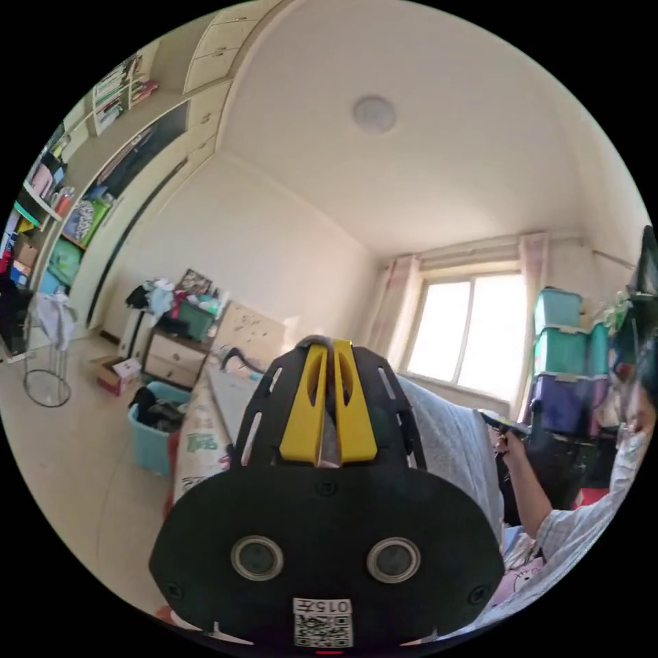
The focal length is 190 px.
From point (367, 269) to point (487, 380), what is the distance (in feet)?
8.992

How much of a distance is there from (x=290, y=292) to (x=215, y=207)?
162.1 centimetres

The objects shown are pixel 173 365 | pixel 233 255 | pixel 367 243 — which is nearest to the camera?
pixel 173 365

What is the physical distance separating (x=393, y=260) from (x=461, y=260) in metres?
1.329

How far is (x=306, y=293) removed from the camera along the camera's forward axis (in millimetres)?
2869

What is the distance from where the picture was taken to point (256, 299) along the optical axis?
2445 mm

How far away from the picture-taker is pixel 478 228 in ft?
6.817

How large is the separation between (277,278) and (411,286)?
2.141 metres

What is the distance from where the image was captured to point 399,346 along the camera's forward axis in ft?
9.474

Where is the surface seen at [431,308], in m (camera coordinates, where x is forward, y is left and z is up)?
(2.919, -1.669, 0.458)

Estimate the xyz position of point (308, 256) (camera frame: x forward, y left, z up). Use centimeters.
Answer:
(282.1, 34.7, 122.0)

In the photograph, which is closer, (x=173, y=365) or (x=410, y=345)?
(x=173, y=365)

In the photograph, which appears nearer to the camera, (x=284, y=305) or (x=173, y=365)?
(x=173, y=365)

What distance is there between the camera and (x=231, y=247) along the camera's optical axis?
2170 mm

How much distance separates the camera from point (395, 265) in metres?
3.386

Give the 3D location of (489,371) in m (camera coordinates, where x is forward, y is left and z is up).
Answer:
(1.865, -1.956, -0.434)

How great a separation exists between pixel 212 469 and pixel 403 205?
3.181m

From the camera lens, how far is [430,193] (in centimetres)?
190.9

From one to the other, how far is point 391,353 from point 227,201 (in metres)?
3.203

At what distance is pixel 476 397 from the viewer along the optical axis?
5.761ft

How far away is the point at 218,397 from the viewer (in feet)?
2.900

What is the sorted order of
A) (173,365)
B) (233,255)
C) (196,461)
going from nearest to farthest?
1. (196,461)
2. (173,365)
3. (233,255)

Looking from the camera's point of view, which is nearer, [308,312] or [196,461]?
[196,461]
